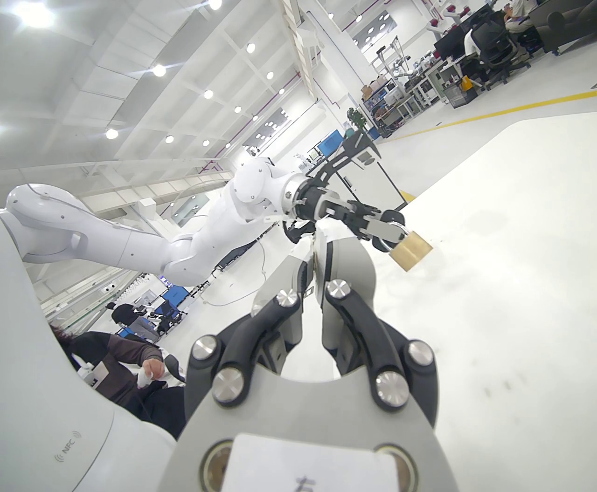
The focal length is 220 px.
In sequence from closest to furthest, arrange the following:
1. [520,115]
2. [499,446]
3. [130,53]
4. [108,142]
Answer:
[499,446] < [520,115] < [130,53] < [108,142]

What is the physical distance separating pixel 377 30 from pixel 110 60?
6076 mm

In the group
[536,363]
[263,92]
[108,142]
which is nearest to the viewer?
[536,363]

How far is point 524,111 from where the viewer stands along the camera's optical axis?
6.721ft

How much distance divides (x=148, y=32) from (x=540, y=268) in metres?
4.295

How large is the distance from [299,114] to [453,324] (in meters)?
6.807

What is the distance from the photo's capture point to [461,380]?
0.206 metres

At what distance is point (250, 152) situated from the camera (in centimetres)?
625.3

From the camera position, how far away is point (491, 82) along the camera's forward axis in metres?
3.248

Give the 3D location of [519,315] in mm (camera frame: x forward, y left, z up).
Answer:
(212, -224, -84)

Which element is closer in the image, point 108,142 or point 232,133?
point 108,142

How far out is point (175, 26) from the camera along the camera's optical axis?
284.8 centimetres

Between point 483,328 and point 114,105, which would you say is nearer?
point 483,328

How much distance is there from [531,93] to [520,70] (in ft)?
5.113

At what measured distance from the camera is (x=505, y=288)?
0.245 metres

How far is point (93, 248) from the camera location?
0.428 m

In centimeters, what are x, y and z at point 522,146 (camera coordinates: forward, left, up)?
(42.1, -44.9, 17.8)

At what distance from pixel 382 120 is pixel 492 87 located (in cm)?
273.1

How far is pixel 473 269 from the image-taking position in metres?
0.299

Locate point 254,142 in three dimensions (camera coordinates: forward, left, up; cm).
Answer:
(645.7, 132.9, 267.3)

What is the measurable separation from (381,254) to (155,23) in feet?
13.367

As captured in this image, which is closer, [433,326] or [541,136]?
[433,326]

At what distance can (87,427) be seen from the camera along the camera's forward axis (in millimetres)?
266
